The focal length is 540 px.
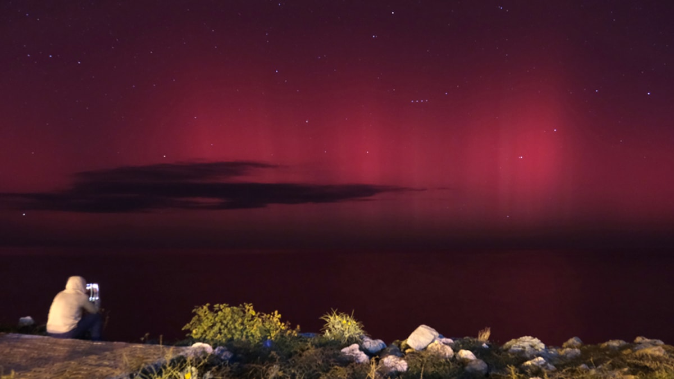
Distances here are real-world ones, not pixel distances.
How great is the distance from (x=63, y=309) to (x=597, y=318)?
29.5 m

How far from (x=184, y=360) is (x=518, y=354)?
17.7ft

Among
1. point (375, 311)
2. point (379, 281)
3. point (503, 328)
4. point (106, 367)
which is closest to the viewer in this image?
point (106, 367)

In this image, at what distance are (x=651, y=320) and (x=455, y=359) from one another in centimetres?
2652

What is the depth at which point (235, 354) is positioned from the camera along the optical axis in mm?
7023

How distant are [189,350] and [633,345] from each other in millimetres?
8561

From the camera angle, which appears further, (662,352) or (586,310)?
(586,310)

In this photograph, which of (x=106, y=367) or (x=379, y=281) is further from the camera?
(x=379, y=281)

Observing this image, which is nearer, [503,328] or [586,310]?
[503,328]

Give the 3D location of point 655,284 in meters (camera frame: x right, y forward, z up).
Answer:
(26.18, 44.38, -7.81)

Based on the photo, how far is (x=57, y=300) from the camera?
7914 mm

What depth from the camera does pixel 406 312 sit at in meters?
31.6

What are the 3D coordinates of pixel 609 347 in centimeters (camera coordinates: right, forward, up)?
(527, 1042, -305)

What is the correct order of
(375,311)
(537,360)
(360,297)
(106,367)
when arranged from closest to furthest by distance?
(106,367)
(537,360)
(375,311)
(360,297)

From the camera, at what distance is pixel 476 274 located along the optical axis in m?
55.6

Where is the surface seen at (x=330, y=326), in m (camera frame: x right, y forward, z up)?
(-0.11, 9.46, -2.40)

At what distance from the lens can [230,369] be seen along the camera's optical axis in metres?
6.11

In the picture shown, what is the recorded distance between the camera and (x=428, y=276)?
177 feet

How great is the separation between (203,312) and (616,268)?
6582cm

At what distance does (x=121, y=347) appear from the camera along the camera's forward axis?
6836mm

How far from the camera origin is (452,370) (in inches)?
288

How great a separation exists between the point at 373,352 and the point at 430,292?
106 feet

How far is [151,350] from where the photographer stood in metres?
6.47
